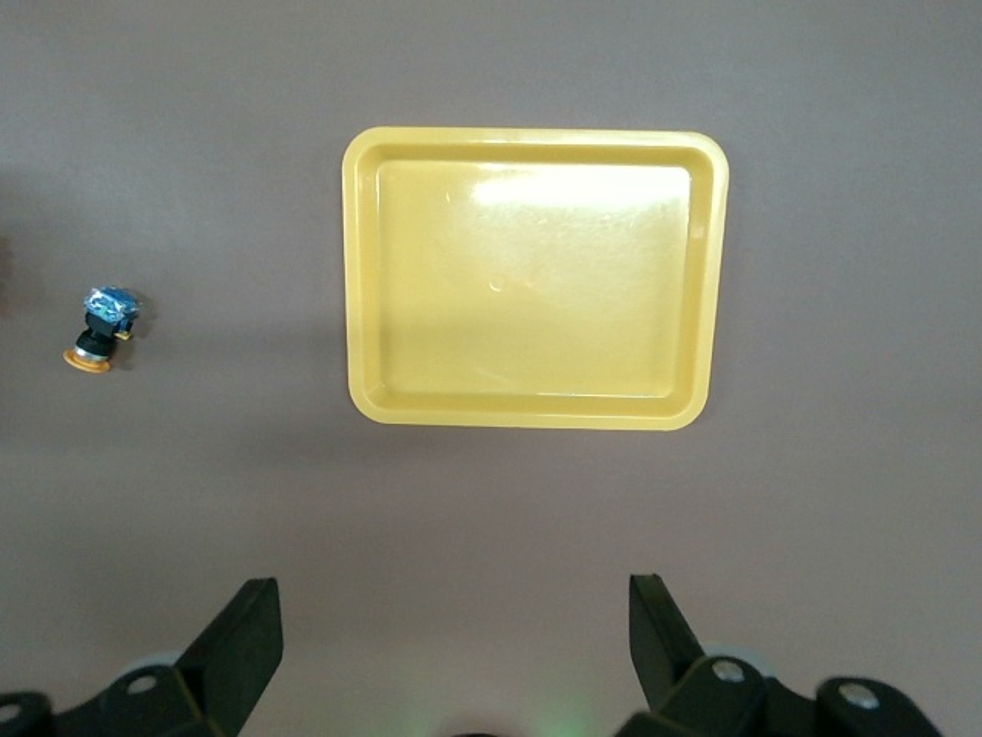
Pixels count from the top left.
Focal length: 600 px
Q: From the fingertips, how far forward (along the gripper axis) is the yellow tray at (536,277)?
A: about 40.0 cm
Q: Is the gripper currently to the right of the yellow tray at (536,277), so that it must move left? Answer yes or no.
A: no
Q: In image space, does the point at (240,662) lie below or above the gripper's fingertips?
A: below
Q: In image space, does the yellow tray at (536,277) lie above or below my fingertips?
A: above
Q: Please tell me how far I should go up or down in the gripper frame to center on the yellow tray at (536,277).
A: 10.1 cm up
